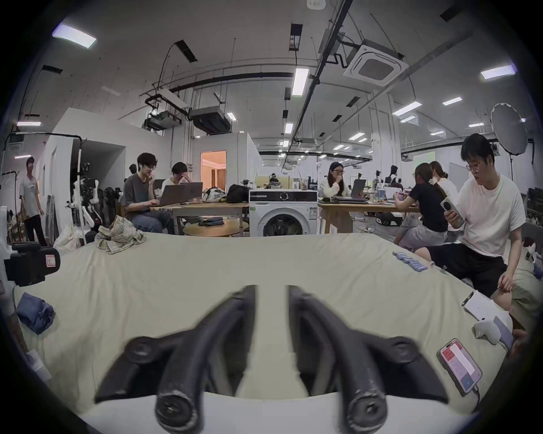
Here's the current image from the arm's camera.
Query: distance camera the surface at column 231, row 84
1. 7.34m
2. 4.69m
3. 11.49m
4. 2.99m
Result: 2
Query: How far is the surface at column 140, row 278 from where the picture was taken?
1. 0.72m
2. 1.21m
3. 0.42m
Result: 3
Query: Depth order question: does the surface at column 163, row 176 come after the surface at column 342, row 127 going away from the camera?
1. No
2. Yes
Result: 1
